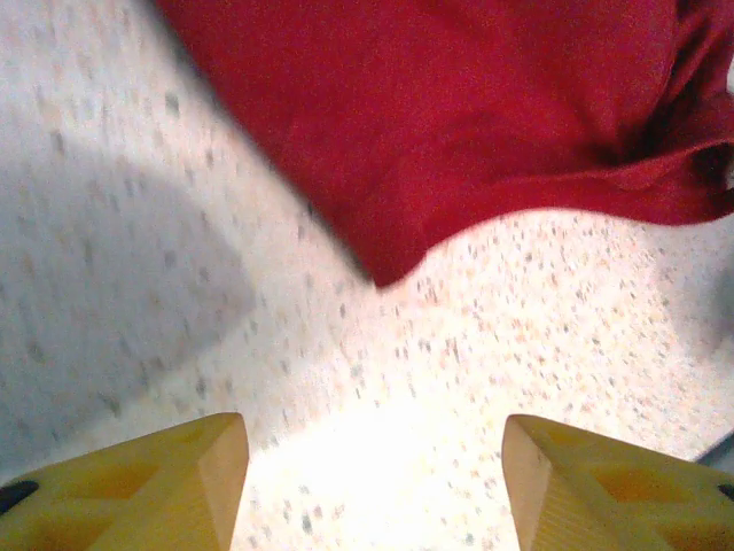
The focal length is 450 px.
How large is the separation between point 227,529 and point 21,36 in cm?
11.4

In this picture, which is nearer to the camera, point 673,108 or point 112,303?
point 112,303

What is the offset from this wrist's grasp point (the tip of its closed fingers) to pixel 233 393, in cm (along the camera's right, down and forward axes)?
(-3.8, -0.2, 2.8)

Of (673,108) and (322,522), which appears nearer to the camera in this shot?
(322,522)

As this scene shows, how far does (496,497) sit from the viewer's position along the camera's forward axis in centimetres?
17.3

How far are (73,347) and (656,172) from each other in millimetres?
230

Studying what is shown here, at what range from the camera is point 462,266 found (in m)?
0.164

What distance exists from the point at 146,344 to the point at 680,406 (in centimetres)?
27.6

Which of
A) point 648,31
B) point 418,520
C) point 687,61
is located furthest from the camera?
point 687,61

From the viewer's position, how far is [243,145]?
123 millimetres

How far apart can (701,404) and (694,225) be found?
0.106m

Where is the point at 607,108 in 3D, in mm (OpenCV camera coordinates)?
(101, -70, 186)

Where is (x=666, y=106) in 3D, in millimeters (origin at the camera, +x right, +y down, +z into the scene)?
(145, -81, 213)

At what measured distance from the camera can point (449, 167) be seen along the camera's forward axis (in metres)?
0.154

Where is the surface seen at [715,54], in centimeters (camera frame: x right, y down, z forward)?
(16.8, -10.6, 21.3)

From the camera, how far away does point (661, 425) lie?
237 mm

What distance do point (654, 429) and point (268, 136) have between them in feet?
0.797

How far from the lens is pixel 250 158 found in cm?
12.4

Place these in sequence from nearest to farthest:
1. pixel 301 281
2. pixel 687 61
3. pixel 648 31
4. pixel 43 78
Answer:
pixel 43 78
pixel 301 281
pixel 648 31
pixel 687 61

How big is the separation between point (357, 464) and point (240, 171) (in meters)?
0.095

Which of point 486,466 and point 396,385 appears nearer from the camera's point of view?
point 396,385

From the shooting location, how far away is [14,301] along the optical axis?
9.7 cm

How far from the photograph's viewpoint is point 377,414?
0.145 m

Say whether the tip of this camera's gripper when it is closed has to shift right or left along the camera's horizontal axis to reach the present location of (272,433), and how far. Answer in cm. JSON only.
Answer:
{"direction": "left", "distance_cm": 2.8}

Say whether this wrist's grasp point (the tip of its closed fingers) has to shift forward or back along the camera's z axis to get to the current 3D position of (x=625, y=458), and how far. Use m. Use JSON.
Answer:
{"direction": "back", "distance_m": 0.023}

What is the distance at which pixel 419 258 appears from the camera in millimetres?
142

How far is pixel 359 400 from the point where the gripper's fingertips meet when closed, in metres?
0.049
